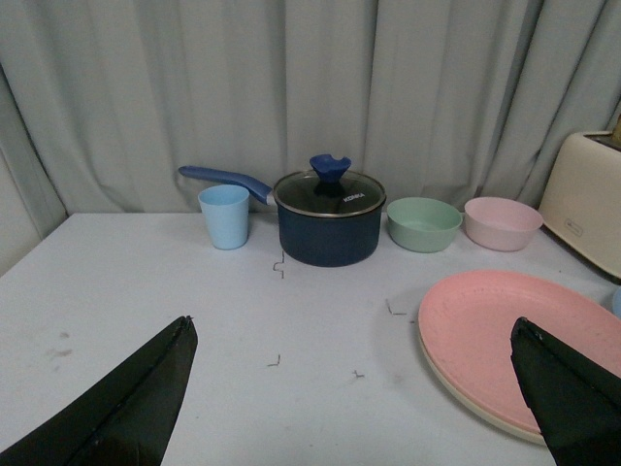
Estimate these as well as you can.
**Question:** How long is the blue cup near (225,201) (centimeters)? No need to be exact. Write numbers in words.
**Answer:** ten centimetres

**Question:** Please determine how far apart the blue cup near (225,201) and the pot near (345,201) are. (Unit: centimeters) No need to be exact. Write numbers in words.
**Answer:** twenty centimetres

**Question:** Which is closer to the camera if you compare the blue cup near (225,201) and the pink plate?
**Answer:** the pink plate

